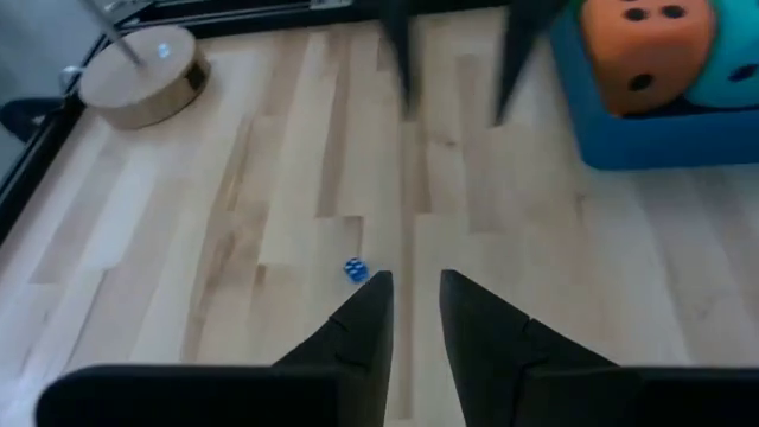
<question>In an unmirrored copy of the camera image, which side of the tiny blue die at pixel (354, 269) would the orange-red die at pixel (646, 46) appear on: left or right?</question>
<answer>Right.</answer>
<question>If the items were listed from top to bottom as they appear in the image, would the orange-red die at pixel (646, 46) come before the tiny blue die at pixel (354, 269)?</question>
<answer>Yes.</answer>
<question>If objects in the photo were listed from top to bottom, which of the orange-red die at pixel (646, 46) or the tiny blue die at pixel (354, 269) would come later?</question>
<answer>The tiny blue die.</answer>
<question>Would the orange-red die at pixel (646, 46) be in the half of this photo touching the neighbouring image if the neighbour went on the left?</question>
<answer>No.</answer>
